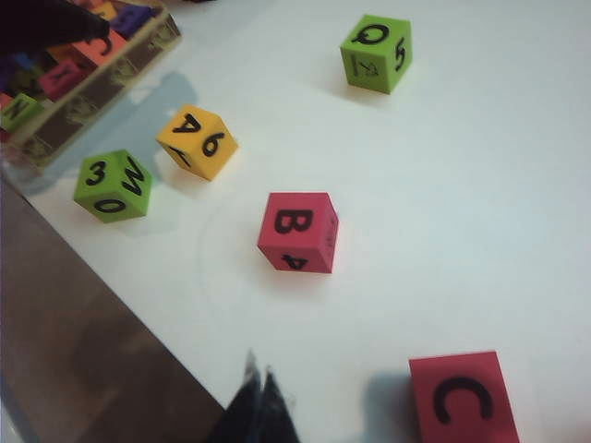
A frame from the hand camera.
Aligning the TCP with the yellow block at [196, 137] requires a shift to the left.
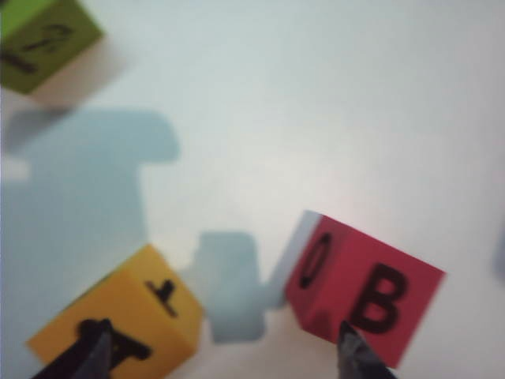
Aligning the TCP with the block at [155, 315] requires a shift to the left.
